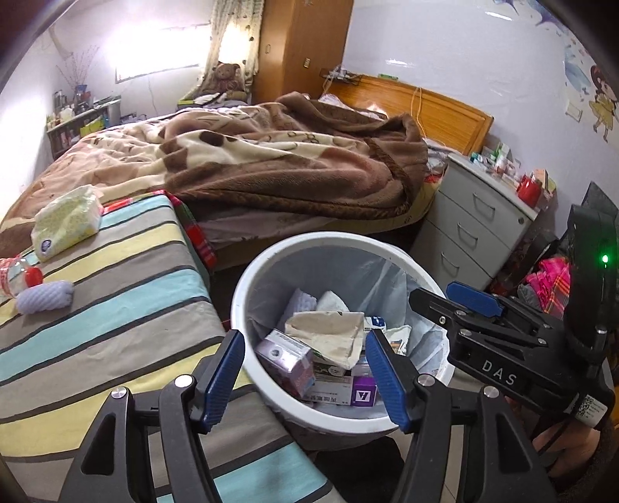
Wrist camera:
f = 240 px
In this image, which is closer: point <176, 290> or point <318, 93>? point <176, 290>
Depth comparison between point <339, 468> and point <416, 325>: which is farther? point <416, 325>
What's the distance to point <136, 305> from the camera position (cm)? around 19.6 cm
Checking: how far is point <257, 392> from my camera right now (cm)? around 16.7 cm
